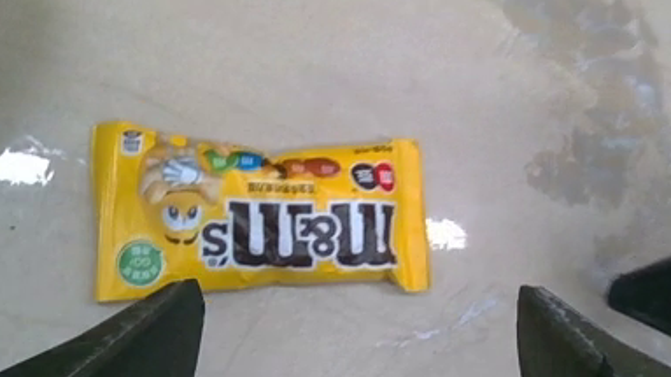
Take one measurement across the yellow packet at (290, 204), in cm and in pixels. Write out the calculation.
Physical size ≈ 12.6 cm
Edge pixels: (96, 211), (422, 200)
Size in pixels = √((422 − 96)² + (211 − 200)²) = 326 px
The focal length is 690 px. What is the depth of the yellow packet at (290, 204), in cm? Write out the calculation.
Distance from the camera = focal length × physical size / size in pixels = 690 × 12.6 / 326 = 26.7 cm
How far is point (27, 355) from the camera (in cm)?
23.9
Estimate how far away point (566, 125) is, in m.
0.34
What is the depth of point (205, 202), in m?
0.25
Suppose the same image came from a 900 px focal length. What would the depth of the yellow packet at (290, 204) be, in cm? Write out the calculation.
Distance from the camera = focal length × physical size / size in pixels = 900 × 12.6 / 326 = 34.8 cm
